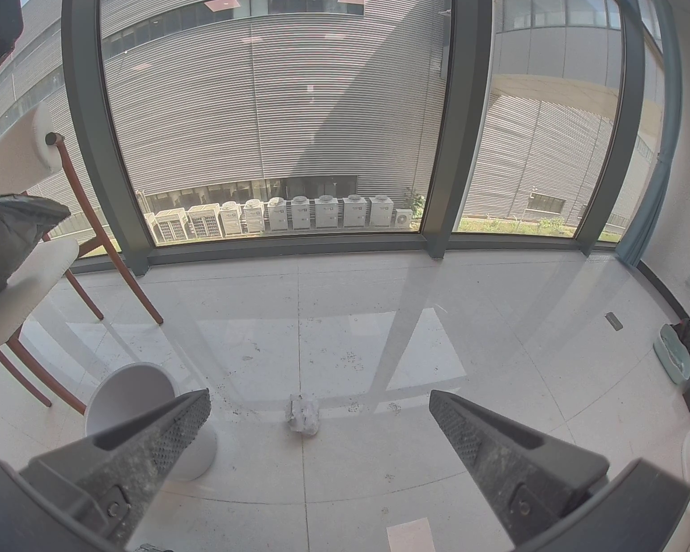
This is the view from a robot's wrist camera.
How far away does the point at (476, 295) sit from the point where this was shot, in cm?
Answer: approx. 92.9 centimetres
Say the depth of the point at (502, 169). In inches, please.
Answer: approx. 40.7 inches
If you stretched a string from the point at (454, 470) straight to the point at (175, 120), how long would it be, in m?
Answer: approx. 1.462 metres
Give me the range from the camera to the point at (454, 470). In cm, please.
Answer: approx. 43.7 centimetres
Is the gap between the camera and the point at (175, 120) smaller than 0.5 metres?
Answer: no
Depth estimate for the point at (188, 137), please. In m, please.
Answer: approx. 0.731 metres
